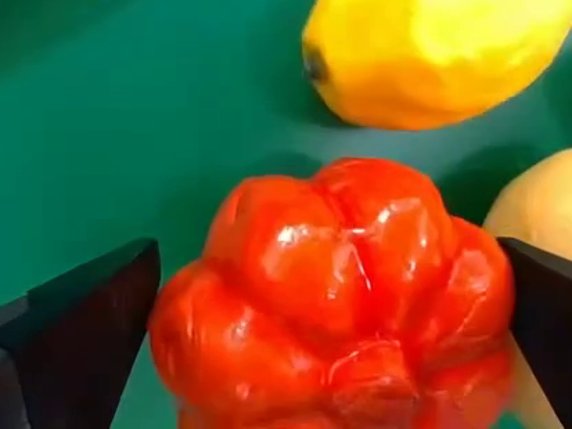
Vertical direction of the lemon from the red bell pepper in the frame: up
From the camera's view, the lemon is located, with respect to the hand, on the right.
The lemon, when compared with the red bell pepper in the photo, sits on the right.
